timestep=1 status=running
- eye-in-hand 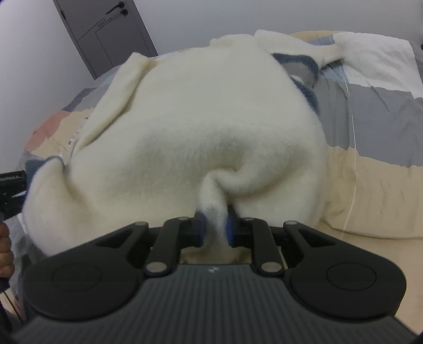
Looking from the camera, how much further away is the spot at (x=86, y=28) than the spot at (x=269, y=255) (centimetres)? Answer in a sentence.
The range offset of the spot at (x=86, y=28) beyond the spot at (x=269, y=255) is 99.1 centimetres.

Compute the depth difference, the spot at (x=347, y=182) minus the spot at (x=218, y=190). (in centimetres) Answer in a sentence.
The difference in camera distance, the spot at (x=347, y=182) minus the spot at (x=218, y=190), is 4.0 centimetres.

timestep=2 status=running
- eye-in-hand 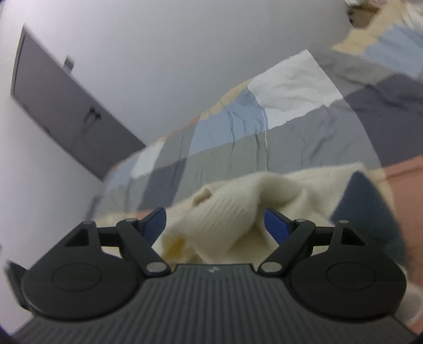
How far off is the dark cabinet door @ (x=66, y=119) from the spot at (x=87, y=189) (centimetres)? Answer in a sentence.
Measured in 3D, the distance from the spot at (x=87, y=189) to the dark cabinet door @ (x=66, y=119) is 78.1 centimetres.

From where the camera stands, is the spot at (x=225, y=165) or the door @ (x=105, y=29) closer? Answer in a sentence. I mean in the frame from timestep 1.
Comparing how far the spot at (x=225, y=165) and the door @ (x=105, y=29) are from the camera, the nearer is the spot at (x=225, y=165).

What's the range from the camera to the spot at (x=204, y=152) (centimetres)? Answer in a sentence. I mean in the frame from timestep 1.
Judging by eye, the spot at (x=204, y=152) is 13.2 centimetres from the camera.

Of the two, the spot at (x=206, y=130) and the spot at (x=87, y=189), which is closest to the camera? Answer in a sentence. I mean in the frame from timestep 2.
In the depth comparison of the spot at (x=206, y=130) and the spot at (x=87, y=189), the closer one is the spot at (x=206, y=130).

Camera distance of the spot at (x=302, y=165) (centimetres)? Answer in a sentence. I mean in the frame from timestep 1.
The distance between the lens and the spot at (x=302, y=165) is 13.0 centimetres.

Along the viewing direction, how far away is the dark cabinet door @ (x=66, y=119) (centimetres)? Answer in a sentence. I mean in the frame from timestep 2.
From the lens, the dark cabinet door @ (x=66, y=119) is about 136.1 centimetres away.

